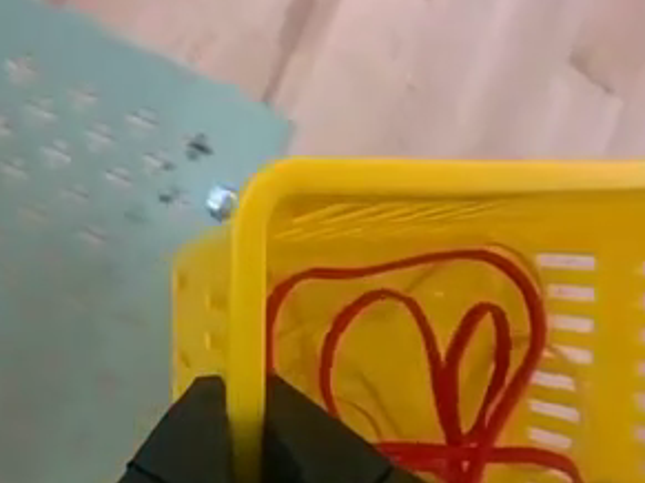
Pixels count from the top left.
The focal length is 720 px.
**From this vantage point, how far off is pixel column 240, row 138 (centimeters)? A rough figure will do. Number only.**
19

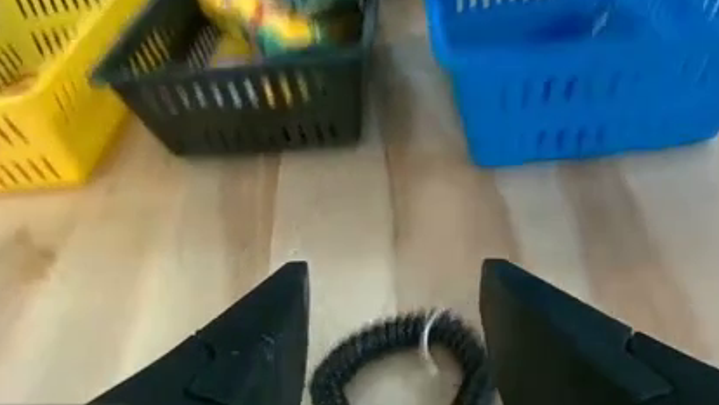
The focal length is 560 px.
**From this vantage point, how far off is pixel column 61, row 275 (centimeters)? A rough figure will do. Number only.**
22

